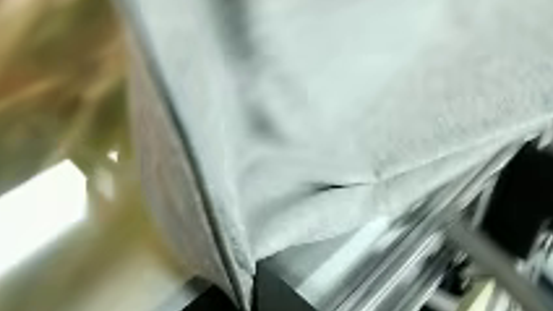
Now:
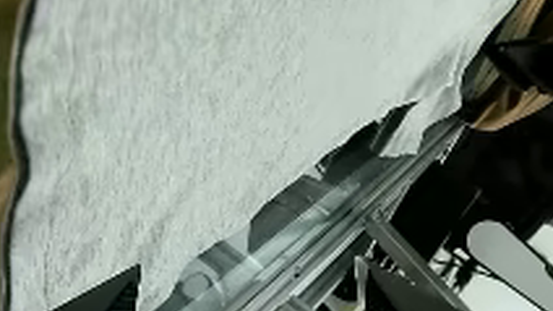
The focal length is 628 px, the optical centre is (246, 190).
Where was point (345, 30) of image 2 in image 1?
[291, 104]
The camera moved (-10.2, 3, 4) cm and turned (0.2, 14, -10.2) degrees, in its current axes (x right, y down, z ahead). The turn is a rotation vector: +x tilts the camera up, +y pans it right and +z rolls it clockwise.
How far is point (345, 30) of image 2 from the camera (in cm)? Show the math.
In image 1: (291, 104)
Lens distortion: small
Without the rotation = (291, 104) rotated by (-0.2, -14, 10.2) degrees = (152, 101)
Disparity in x = 152 − 345 = -193 px
Pixels from centre = 152 − 246 = -94 px
Depth = (focal length × move right − pixels from centre × move ahead) / disparity = (628 × (-10.2) − (-94) × 4) / (-193) = (-6405.6 − (-376)) / (-193) = -6029.6 / (-193) = 31.2 cm
